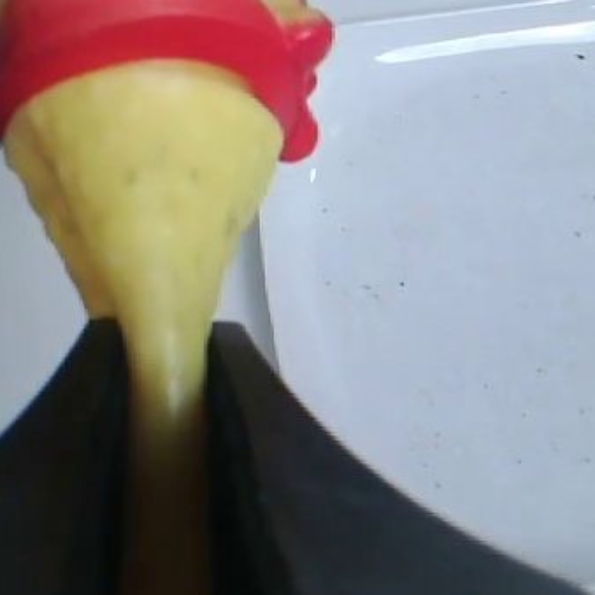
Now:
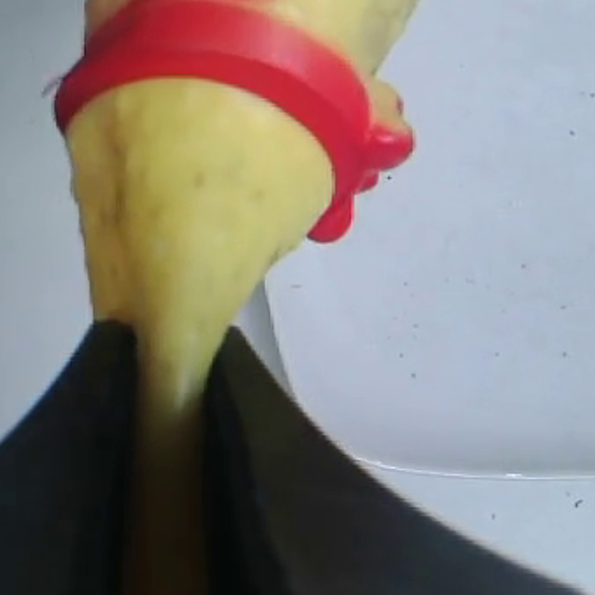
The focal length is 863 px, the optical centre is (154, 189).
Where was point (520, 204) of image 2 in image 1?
[532, 306]
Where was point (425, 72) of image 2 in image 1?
[431, 178]
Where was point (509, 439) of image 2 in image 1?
[536, 548]
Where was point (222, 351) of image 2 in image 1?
on the gripper
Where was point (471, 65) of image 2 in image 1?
[475, 170]
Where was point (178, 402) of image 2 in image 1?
moved
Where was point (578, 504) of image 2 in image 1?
out of view
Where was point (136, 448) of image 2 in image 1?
on the gripper
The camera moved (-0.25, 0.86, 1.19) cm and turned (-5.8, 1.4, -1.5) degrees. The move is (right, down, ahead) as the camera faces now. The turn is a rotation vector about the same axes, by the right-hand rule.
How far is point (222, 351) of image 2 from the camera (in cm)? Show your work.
Same point in image 1: it moves with the camera, so can't triangulate
Depth by eye ≈ 10.6 cm
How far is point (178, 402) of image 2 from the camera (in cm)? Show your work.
Same point in image 1: it moved, so can't triangulate
Depth by eye ≈ 10.6 cm
